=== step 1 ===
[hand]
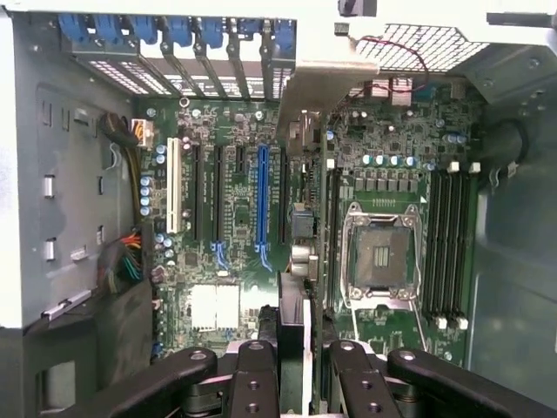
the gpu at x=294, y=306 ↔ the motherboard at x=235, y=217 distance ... 20.6 cm
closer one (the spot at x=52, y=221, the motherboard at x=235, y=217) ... The spot at x=52, y=221
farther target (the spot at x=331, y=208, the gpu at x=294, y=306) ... The spot at x=331, y=208
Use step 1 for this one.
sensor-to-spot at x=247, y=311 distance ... 33.2 cm
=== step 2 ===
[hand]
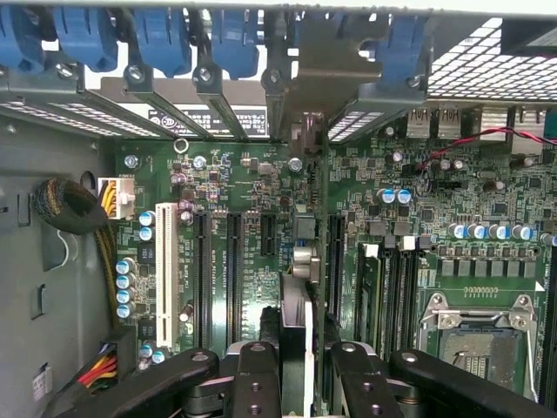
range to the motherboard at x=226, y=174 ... 21.1 cm
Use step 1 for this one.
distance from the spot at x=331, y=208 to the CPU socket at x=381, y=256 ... 6.8 cm
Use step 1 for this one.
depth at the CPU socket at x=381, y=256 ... 33.1 cm
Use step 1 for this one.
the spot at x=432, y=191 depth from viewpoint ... 32.5 cm
